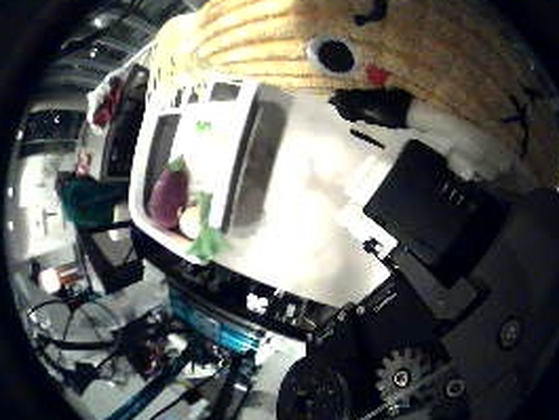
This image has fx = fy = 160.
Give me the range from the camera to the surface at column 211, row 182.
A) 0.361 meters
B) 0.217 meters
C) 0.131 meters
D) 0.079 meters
A
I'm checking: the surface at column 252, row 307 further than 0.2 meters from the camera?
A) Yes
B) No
A
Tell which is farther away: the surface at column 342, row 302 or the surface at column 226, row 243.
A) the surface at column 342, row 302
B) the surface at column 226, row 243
A
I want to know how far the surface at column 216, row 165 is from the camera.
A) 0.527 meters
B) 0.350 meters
B
